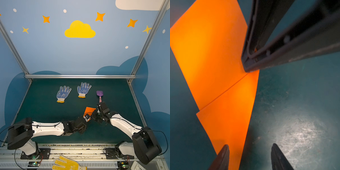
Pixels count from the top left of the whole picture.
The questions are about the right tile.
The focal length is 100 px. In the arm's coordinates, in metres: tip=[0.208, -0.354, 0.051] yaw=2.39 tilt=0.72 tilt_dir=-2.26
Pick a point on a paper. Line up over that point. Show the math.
Paper: pixel (210, 59)
Where the gripper would land: (250, 137)
Gap right in the picture ≈ -0.060 m
Gap up in the picture ≈ 0.107 m
Picture right, in the arm's axes = (cos(yaw), sin(yaw)) = (cos(2.39), sin(2.39)) = (-0.731, 0.683)
Picture up, in the arm's axes = (-sin(yaw), cos(yaw)) = (-0.683, -0.731)
Move = gap right * picture right + gap up * picture up = -0.060 * (-0.731, 0.683) + 0.107 * (-0.683, -0.731) = (-0.029, -0.119) m
New position = tip + move = (0.208, -0.354) + (-0.029, -0.119) = (0.179, -0.473) m
Length of the move = sqrt((-0.029)^2 + (-0.119)^2) = 0.122 m
Lined up before the move (within 0.02 m)? 0.122 >= 0.02, so no
